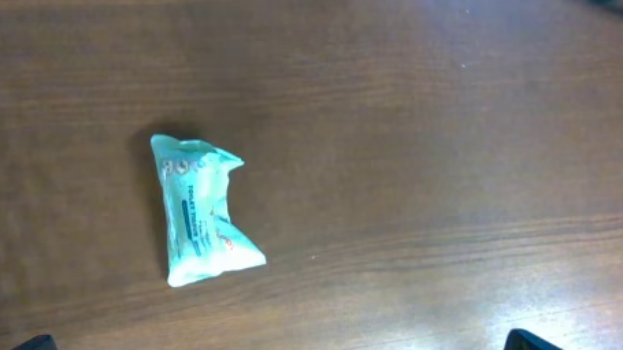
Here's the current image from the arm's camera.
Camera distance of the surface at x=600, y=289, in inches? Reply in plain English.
Looking through the camera, the surface at x=600, y=289 is about 19.8 inches away.
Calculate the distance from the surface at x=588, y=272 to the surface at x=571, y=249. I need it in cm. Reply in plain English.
As the crow flies, the surface at x=588, y=272 to the surface at x=571, y=249 is 3.5 centimetres.
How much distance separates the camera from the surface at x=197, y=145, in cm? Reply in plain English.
The range from the camera to the surface at x=197, y=145 is 35.3 centimetres.
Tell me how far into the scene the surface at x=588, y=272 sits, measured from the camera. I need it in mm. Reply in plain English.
The camera sees the surface at x=588, y=272 at a depth of 498 millimetres.
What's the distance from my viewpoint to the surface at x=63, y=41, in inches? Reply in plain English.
Along the camera's viewing axis, the surface at x=63, y=41 is 14.3 inches out.
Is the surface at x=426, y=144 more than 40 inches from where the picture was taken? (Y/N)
N
